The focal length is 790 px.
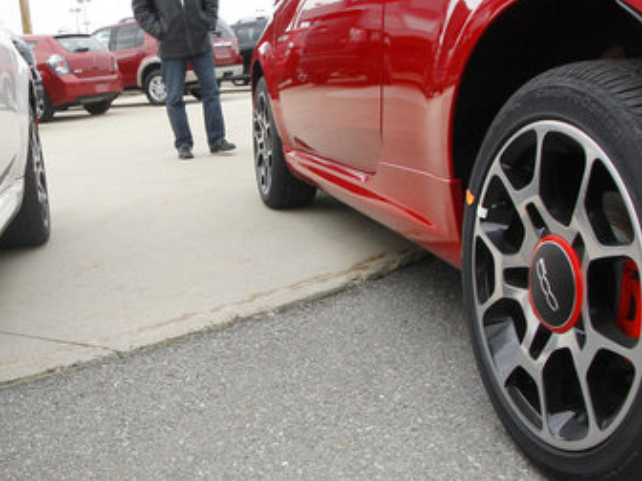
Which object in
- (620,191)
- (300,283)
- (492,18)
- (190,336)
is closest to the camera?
(620,191)

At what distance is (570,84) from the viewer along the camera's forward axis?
1369 mm

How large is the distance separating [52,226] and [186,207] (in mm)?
708

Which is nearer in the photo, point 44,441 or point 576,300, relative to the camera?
point 576,300

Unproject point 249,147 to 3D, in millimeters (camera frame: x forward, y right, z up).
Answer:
(6486, -605, 746)

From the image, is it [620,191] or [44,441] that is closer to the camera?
[620,191]

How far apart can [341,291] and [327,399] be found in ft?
2.65

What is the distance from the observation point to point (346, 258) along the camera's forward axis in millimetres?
2953

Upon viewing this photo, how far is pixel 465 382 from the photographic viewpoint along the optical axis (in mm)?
1928

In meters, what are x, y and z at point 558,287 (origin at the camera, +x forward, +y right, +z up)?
(1.43, 0.38, -0.08)

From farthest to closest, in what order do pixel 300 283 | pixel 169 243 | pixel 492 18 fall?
pixel 169 243
pixel 300 283
pixel 492 18

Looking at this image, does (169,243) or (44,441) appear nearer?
(44,441)

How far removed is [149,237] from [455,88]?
205 cm

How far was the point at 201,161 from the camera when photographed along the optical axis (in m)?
5.80

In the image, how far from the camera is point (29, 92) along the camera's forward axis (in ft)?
11.1

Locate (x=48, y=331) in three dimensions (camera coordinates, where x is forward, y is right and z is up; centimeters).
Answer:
(232, -84, -28)

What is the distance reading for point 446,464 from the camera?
1.57 meters

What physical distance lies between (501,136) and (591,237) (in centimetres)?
28

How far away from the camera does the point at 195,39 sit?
595 cm

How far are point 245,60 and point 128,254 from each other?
1305cm

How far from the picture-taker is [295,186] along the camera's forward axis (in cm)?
376

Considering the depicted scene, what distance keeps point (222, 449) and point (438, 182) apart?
750 millimetres

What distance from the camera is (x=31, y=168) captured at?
3191 millimetres
